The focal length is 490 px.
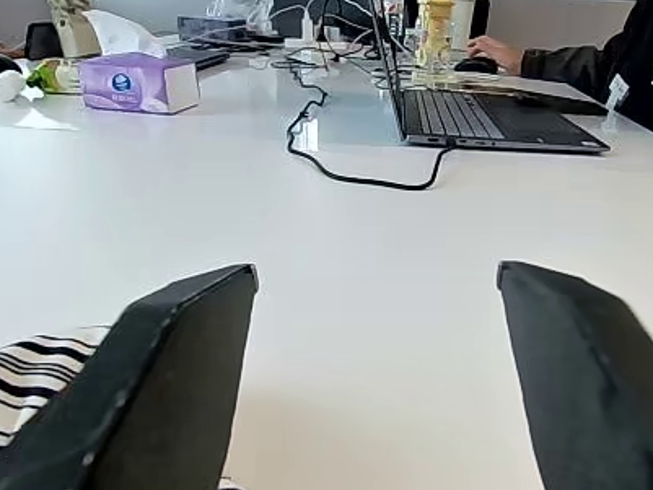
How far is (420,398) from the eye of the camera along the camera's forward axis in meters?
0.224

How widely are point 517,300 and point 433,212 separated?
334mm

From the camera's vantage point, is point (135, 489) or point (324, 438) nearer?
point (135, 489)

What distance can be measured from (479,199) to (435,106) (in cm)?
38.4

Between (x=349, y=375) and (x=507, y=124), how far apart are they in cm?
57.3

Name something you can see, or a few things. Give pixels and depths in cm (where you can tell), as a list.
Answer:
- trailing black cable [373,181]
- laptop [455,116]
- tissue box [139,80]: 70.7 cm

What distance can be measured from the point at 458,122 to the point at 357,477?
0.595m

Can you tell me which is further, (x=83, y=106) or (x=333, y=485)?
(x=83, y=106)

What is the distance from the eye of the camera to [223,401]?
0.297ft

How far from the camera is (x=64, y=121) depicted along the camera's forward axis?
675mm

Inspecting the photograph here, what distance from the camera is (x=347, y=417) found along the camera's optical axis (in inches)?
8.46

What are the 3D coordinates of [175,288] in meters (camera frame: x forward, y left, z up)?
(0.086, 0.025, -0.007)

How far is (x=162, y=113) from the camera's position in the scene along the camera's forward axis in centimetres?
72.3

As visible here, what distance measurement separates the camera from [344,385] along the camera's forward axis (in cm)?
23.3

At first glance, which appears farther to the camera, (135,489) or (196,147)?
(196,147)

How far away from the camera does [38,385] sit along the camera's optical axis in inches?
7.11

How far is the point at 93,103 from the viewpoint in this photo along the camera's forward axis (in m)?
0.734

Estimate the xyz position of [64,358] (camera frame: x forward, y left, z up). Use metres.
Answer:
(0.190, 0.093, -0.041)
